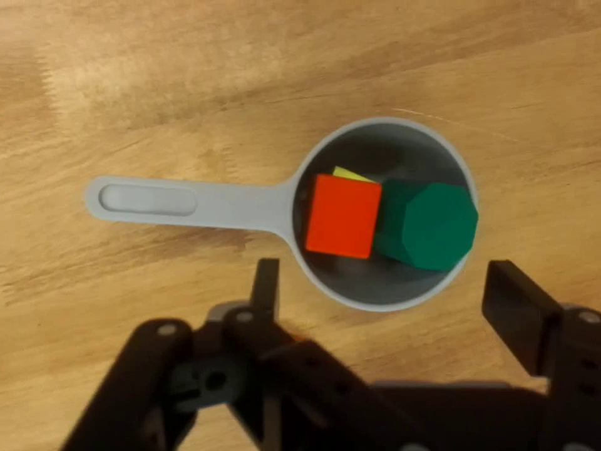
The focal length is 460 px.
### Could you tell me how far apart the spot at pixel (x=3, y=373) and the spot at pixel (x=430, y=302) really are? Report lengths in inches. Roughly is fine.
10

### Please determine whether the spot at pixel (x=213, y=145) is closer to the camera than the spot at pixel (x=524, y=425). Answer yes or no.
No.

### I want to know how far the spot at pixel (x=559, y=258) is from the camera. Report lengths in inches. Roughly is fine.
11

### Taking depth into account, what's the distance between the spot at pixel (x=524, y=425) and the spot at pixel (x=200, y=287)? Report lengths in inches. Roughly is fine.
8

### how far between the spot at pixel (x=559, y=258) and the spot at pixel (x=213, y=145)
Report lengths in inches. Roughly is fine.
9

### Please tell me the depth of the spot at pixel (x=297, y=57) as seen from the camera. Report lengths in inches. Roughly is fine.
10

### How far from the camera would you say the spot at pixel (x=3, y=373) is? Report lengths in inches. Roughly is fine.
10

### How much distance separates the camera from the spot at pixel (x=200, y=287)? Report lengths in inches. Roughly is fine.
10

